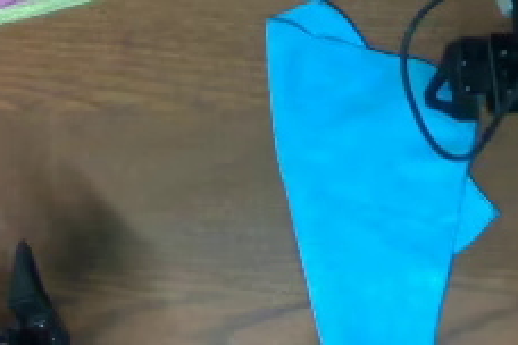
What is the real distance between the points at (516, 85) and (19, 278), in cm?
40.5
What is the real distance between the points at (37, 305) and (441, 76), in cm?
38.0
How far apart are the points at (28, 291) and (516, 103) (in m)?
0.396
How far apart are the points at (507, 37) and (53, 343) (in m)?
0.418
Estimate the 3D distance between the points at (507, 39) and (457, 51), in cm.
4.0
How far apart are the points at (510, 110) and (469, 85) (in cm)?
3.8
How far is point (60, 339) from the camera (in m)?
0.727
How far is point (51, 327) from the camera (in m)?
0.714
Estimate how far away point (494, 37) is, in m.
0.816
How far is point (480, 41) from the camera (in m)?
0.835
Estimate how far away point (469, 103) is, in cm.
82.9
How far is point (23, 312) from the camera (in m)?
0.705
